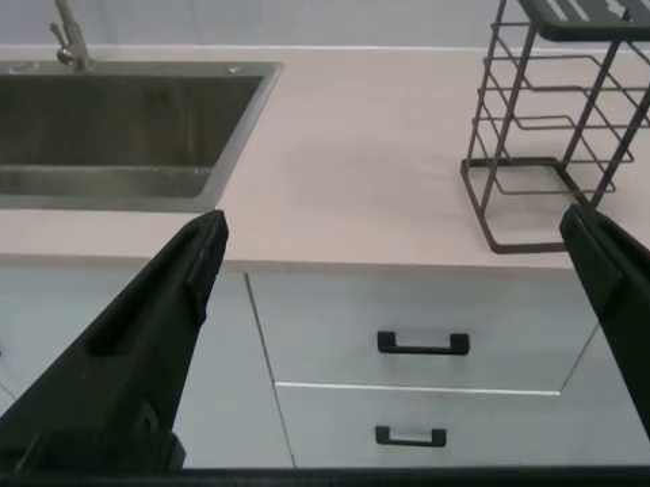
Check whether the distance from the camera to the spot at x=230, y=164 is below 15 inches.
no
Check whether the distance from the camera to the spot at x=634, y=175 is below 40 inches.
yes
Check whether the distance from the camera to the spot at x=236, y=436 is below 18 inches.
no
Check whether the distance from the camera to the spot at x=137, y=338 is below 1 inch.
no
